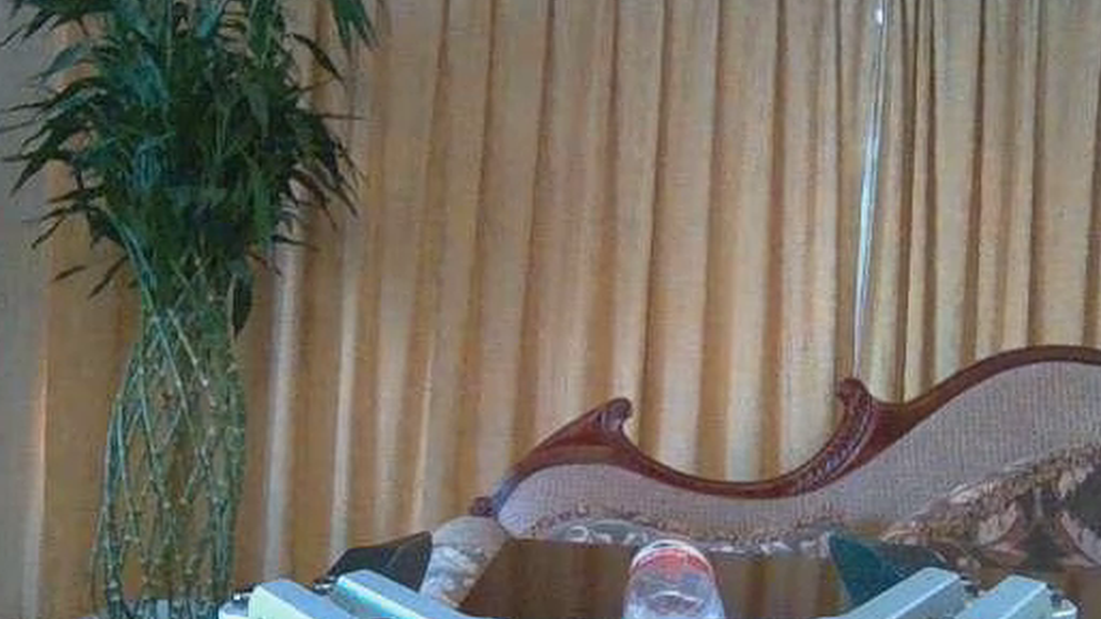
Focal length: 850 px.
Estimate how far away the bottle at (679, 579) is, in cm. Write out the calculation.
True size ~ 5.8 cm
Edge pixels: (628, 579), (714, 579)
Size in the image = 714 - 628 = 86 px
Depth = focal length * true size / size in the image = 850 * 5.8 / 86 = 57.3 cm
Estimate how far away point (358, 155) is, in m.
2.58
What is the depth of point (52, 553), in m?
2.59
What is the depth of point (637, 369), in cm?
255.5
